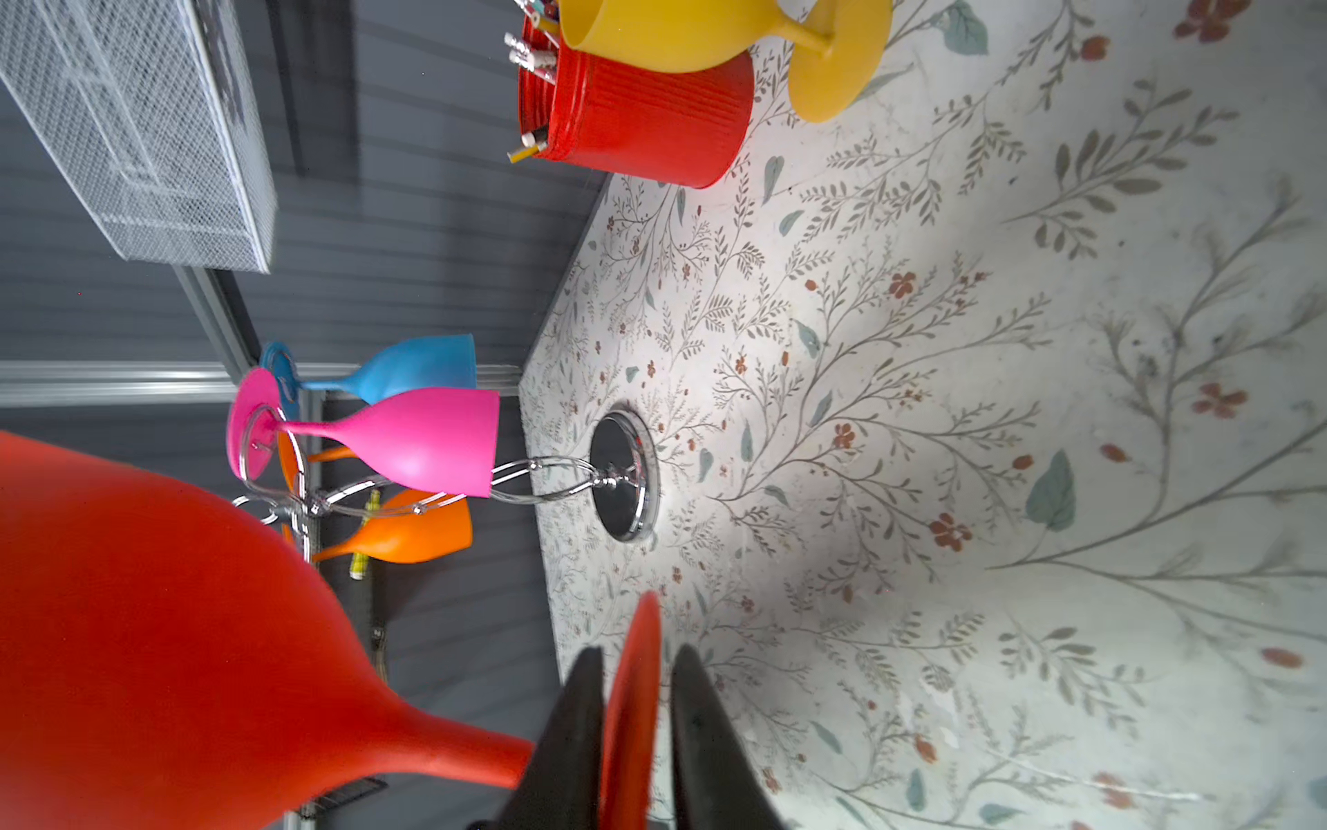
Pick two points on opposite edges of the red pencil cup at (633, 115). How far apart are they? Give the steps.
Real size ≈ 18.0 cm
Endpoints: (519, 111), (748, 121)
Apparent size = sqrt((748 - 519)^2 + (121 - 111)^2) = 229 px
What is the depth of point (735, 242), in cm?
37.9
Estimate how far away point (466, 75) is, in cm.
47.3
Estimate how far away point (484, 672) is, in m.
0.796
